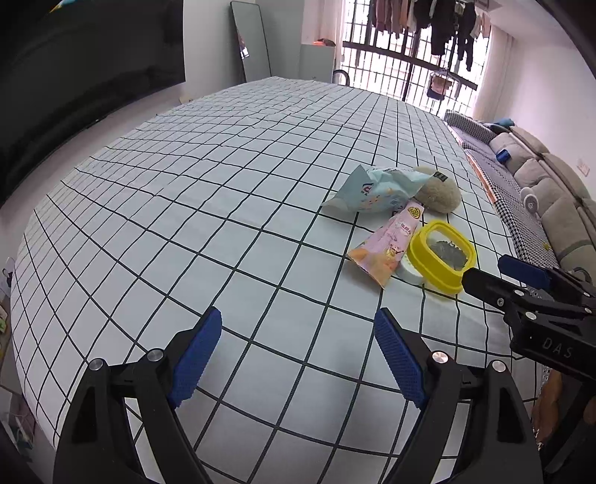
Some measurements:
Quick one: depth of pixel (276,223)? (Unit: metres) 0.216 metres
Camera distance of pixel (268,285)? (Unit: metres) 0.173 metres
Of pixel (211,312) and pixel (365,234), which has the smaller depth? Pixel (211,312)
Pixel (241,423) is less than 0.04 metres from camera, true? No
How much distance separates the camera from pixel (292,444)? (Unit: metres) 0.100 metres
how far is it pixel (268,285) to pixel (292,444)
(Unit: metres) 0.117 metres
